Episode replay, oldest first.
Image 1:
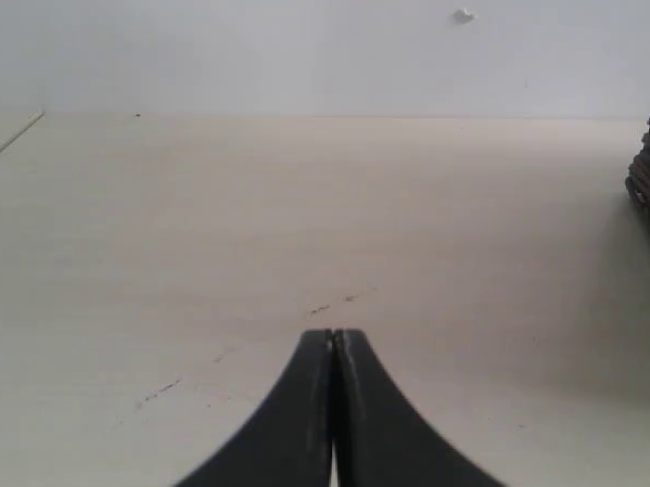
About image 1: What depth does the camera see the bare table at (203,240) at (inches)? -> Roughly 18.0 inches
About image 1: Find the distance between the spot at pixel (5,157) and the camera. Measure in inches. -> Roughly 22.8 inches
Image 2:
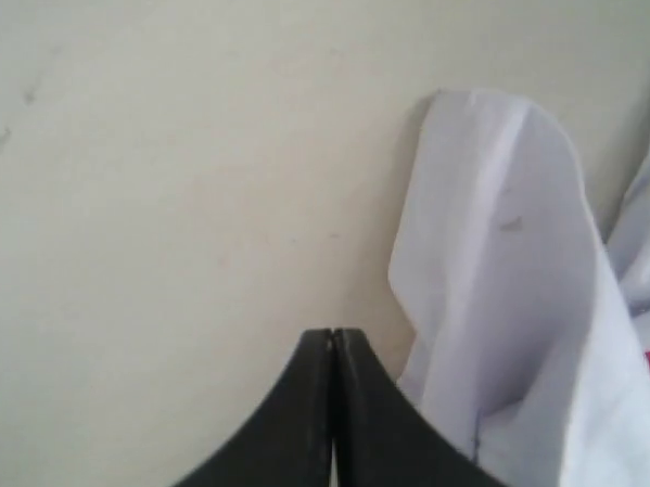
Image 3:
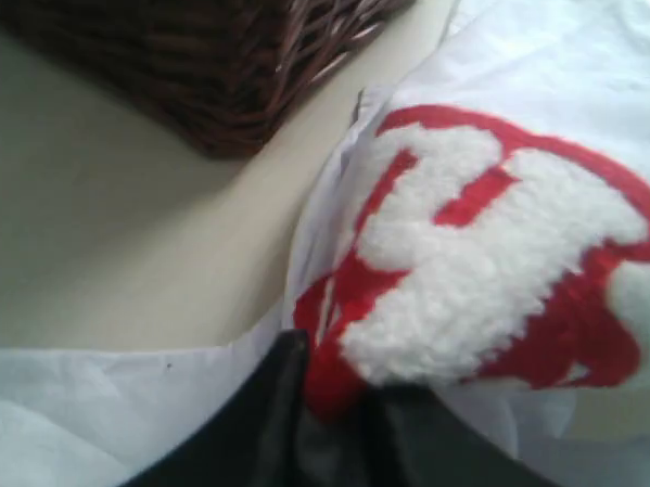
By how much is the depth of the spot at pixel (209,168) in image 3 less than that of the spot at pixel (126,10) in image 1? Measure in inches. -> 13.7 inches
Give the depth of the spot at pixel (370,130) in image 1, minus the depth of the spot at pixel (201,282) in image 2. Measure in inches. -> 16.1 inches
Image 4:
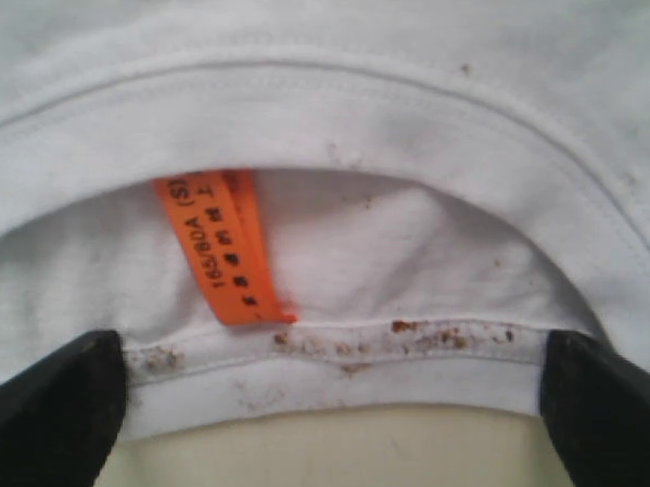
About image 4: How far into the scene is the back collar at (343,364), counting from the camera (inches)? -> Roughly 4.6 inches
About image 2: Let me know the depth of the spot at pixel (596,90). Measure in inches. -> Roughly 8.3 inches
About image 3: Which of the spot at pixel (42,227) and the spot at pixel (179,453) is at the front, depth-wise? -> The spot at pixel (179,453)
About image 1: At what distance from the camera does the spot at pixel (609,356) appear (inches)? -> Roughly 13.9 inches
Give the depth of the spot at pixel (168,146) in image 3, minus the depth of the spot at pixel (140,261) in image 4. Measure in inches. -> 5.9 inches
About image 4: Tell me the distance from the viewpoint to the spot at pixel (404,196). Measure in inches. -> Roughly 4.0 inches
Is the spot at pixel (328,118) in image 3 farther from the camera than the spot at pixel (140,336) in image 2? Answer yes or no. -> Yes
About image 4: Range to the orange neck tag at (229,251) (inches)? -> Roughly 4.0 inches
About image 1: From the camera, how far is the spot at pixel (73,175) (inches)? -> Roughly 21.6 inches
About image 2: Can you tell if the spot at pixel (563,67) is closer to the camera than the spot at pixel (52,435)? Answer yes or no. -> Yes
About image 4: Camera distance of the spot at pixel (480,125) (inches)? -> Roughly 3.7 inches
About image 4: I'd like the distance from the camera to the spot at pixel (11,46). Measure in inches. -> Roughly 3.7 inches
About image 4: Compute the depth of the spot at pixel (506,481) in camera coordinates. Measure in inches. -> Roughly 5.3 inches
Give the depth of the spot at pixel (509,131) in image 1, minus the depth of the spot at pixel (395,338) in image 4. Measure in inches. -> 20.8 inches
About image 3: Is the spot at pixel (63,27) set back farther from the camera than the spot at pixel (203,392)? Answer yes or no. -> Yes
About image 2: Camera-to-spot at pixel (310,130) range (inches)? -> Roughly 8.8 inches
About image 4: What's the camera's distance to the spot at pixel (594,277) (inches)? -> Roughly 4.1 inches
